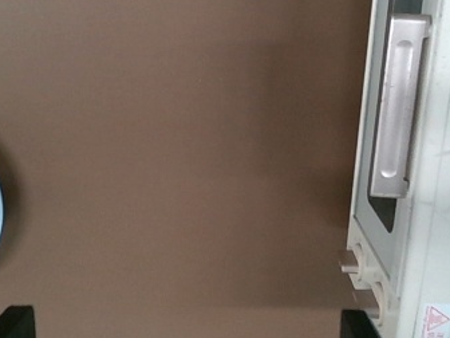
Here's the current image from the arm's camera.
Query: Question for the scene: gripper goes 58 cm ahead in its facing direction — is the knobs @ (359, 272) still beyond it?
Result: no
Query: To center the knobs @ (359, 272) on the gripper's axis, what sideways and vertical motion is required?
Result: 13.5 cm right and 12.7 cm down
